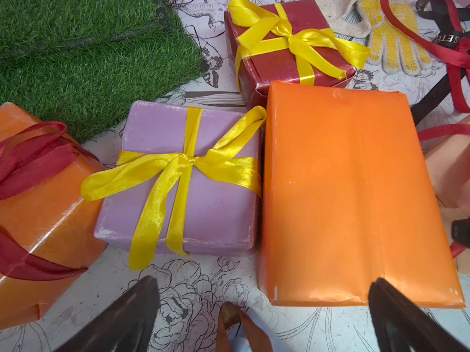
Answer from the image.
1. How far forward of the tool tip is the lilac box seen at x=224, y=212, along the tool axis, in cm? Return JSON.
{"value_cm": 8.9}
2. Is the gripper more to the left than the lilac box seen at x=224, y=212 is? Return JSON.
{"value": false}
